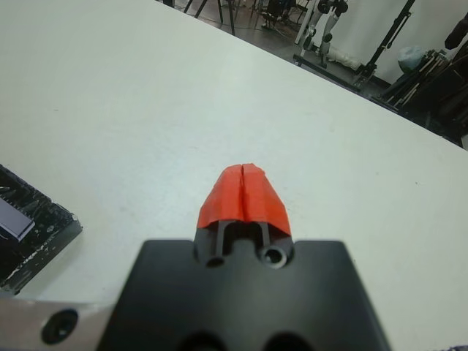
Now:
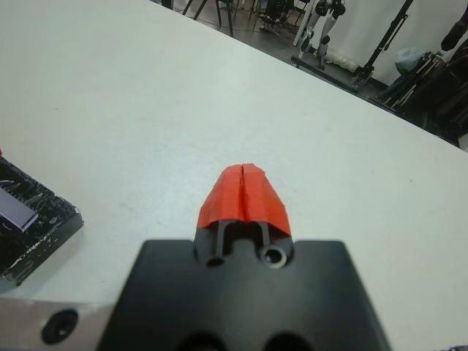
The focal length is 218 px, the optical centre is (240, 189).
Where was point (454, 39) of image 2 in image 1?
[458, 38]
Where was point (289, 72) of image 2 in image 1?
[291, 71]
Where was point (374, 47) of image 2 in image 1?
[377, 45]
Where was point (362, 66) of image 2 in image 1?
[364, 64]
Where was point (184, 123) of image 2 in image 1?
[185, 125]
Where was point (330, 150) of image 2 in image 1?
[333, 151]
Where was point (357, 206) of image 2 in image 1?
[360, 209]
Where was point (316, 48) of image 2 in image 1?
[318, 46]
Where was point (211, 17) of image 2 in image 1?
[213, 14]
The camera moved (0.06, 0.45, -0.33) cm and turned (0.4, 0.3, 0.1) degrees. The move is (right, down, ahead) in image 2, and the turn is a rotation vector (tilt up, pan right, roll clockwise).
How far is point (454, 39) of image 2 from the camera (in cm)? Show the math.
Same point in image 1: (458, 38)
Lens distortion: too large to triangulate
Estimated depth: about 129.5 cm
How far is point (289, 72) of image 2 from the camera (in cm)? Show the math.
Same point in image 1: (291, 71)
Lens distortion: small
Corrected for the turn = (291, 71) rotated by (-0.4, -0.3, -0.1) degrees = (289, 73)
Shift in y = 73 - 72 = 1 px, too small to triangulate
Estimated depth: about 47.6 cm
